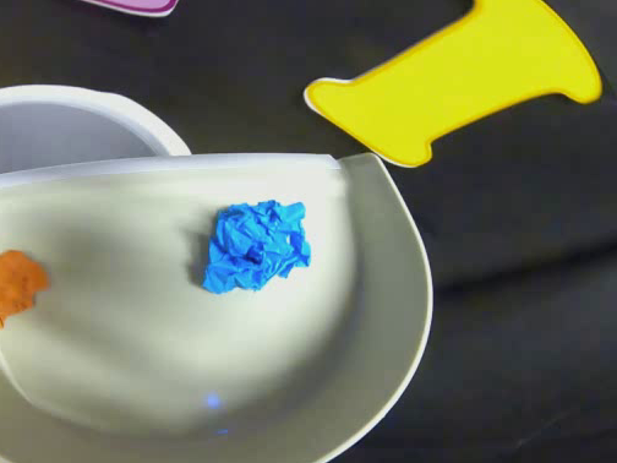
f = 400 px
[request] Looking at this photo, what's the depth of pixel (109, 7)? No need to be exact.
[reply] That's 29 cm.
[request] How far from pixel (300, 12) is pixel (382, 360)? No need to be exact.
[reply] Straight line: 32 cm.
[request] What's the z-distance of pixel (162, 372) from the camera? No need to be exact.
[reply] Estimated at 14 cm.
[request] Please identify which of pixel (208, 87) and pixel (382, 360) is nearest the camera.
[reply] Pixel (382, 360) is nearer.
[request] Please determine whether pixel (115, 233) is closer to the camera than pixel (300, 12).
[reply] Yes.
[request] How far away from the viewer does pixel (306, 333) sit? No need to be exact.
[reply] The camera is 17 cm from pixel (306, 333).
